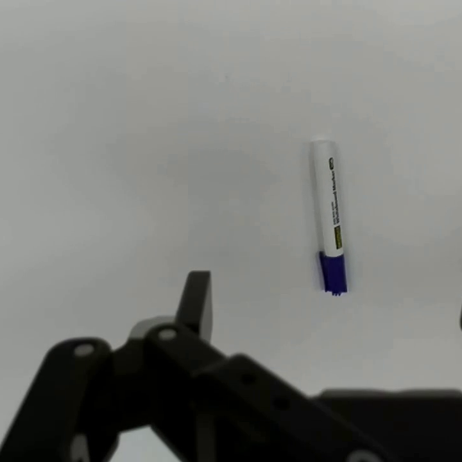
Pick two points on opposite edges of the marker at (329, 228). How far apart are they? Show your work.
Actual size ≈ 13.3 cm
Edges: (323, 141), (334, 294)
Size in the image = √((334 − 323)² + (294 − 141)²) = 153 px
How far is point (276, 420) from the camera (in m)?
0.080
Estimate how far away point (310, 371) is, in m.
0.453
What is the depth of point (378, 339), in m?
0.437
